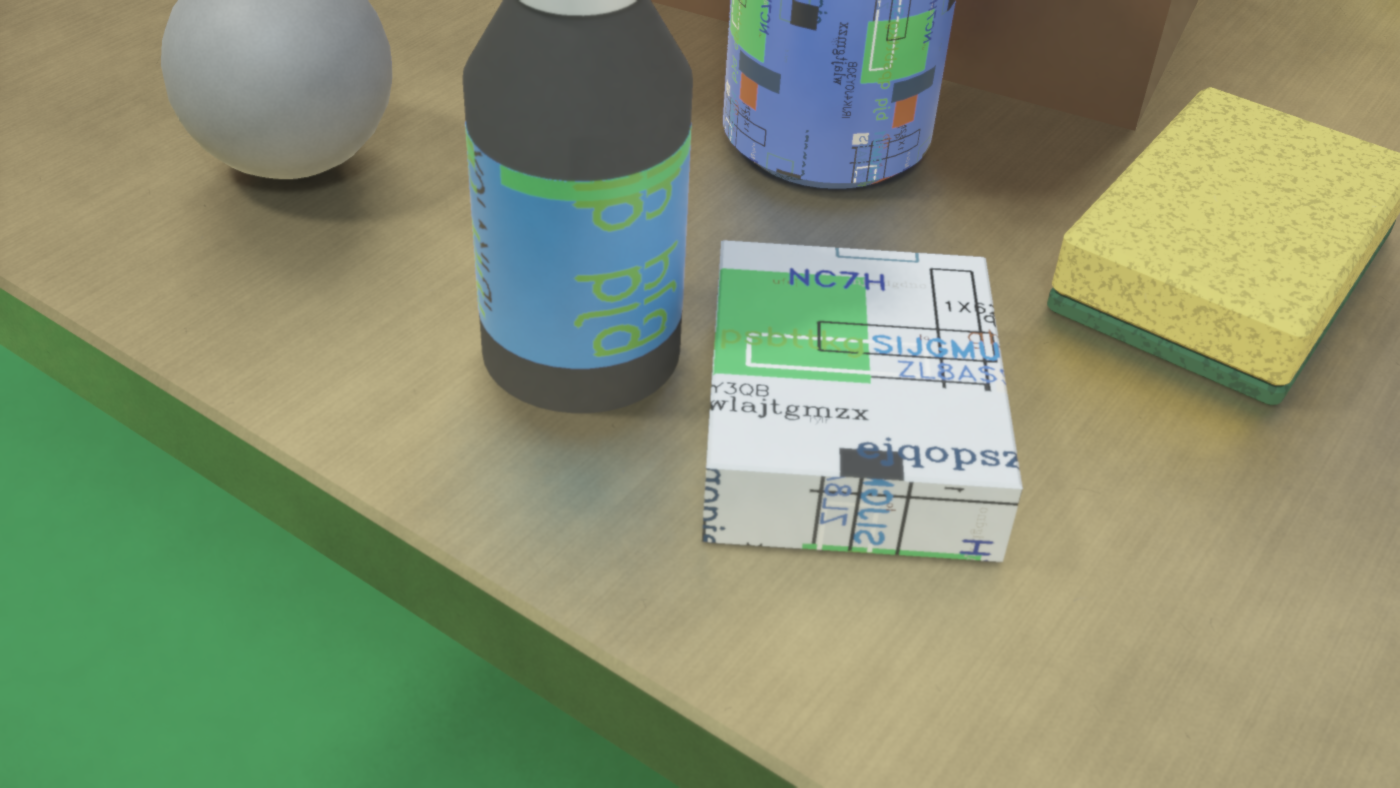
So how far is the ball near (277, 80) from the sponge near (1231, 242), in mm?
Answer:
My estimate is 259 millimetres.
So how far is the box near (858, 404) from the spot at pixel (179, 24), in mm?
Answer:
My estimate is 215 millimetres.
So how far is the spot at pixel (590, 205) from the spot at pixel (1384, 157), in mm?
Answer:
My estimate is 246 millimetres.
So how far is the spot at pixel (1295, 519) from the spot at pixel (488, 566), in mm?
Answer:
My estimate is 191 millimetres.
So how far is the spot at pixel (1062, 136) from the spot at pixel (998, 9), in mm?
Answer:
My estimate is 46 millimetres.
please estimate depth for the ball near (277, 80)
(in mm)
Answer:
Close to 396 millimetres.
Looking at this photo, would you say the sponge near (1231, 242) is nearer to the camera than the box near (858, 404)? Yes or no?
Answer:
No.
